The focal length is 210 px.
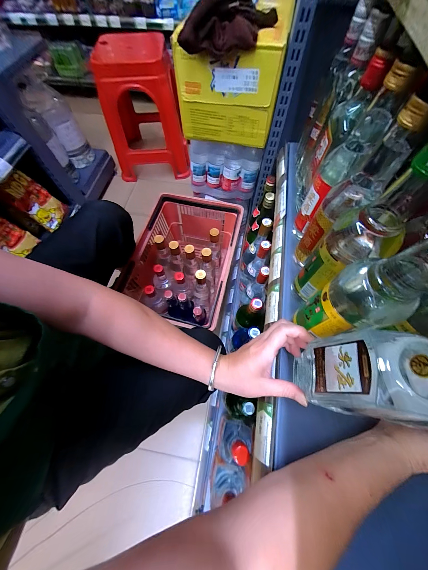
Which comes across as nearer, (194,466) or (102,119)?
(194,466)

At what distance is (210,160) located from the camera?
2.454 feet

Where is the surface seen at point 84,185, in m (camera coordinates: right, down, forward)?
(-0.725, -0.554, 1.162)

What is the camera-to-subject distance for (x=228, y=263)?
0.665 m

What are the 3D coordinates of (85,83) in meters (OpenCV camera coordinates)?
(-0.962, -1.505, 1.555)

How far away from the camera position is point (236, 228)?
70.4cm

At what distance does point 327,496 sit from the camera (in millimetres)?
203

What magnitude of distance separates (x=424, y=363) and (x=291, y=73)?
586mm

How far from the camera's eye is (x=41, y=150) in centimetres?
79.6

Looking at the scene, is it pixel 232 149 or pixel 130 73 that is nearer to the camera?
pixel 232 149

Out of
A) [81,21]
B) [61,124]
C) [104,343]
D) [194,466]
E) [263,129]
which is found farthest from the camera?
[81,21]

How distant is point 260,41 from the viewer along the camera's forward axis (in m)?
0.414

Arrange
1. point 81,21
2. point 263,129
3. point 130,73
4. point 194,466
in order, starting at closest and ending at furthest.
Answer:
point 263,129
point 194,466
point 130,73
point 81,21

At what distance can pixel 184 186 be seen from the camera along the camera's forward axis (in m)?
1.245

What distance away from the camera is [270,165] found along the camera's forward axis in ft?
2.099

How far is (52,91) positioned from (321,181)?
4.203 feet

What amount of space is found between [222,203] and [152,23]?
1.373m

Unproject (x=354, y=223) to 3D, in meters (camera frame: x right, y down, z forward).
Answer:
(0.149, -0.065, 0.220)

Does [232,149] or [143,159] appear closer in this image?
[232,149]

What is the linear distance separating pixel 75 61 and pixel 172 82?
1.186m

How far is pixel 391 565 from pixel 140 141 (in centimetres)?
190.5

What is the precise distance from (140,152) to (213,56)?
0.792 meters

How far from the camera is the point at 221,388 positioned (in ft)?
0.902
